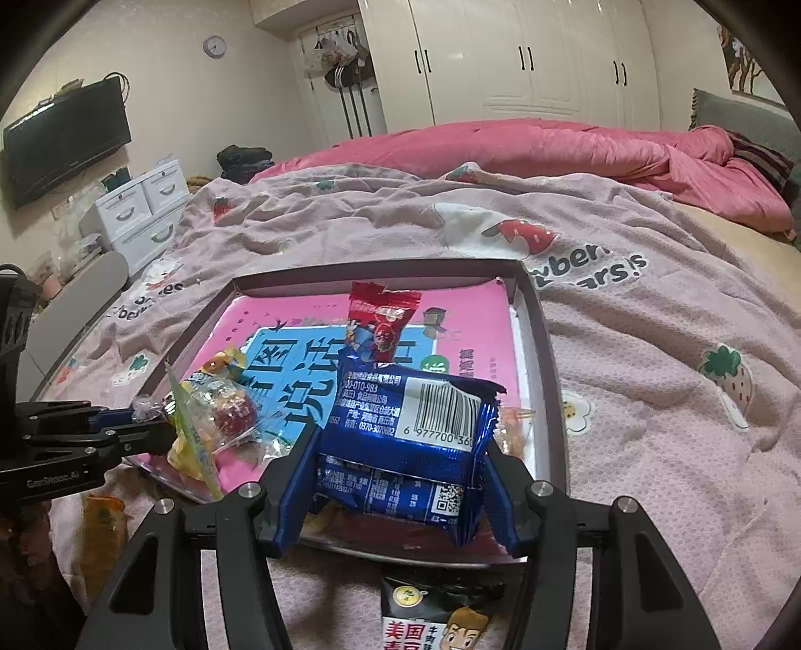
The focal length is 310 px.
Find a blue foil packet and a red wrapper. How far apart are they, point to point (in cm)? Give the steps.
Blue foil packet: pixel (393, 418), depth ≈ 10.4 cm
Red wrapper: pixel (379, 314), depth ≈ 14.5 cm
Offset across the image ≈ 4.1 cm
Depth offset = 14.5 − 10.4 = 4.1 cm
Distance = √(offset across the image² + depth offset²) = √(4.1² + 4.1²) = 5.8 cm
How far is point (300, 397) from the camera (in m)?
0.202
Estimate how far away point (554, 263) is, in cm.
25.7
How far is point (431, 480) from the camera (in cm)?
9.5
